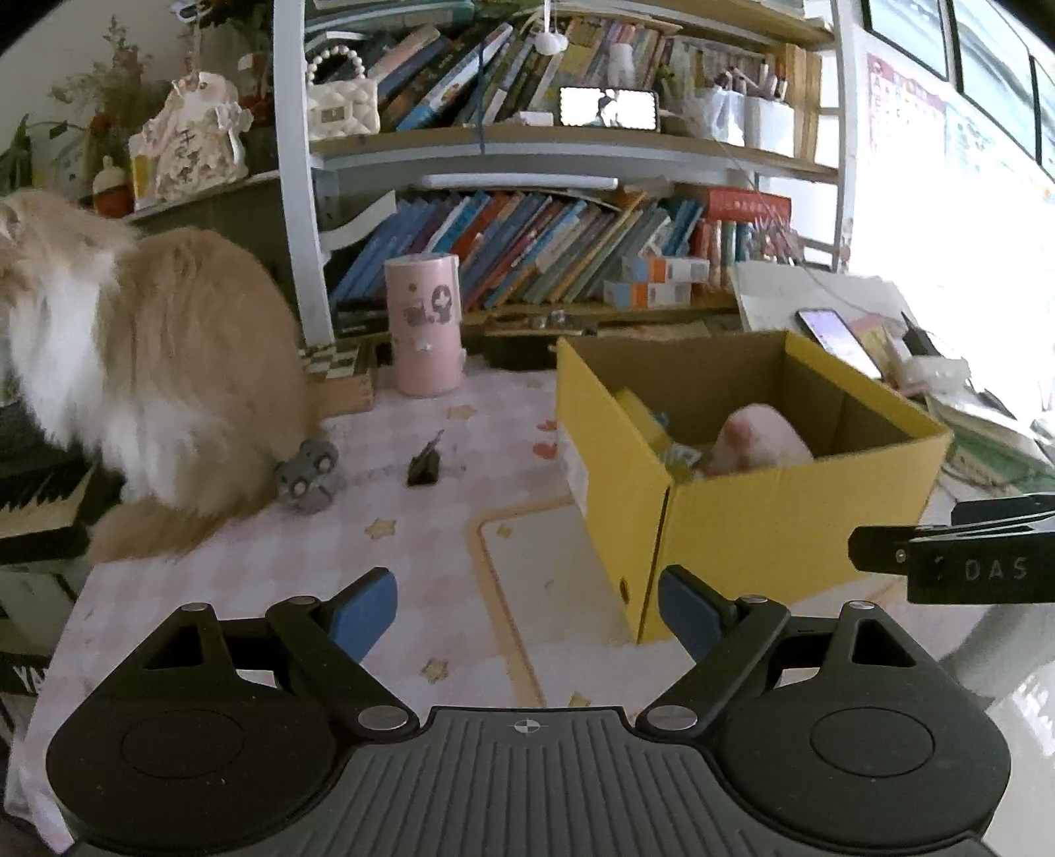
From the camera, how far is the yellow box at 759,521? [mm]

238 mm or so.

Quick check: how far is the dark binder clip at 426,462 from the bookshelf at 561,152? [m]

Looks like 0.59 m.

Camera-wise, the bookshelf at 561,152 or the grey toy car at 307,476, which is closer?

I'd say the grey toy car.

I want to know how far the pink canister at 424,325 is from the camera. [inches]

It's 21 in away.

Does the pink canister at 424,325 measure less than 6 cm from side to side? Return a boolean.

false

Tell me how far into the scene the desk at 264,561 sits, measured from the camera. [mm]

Approximately 345 mm.

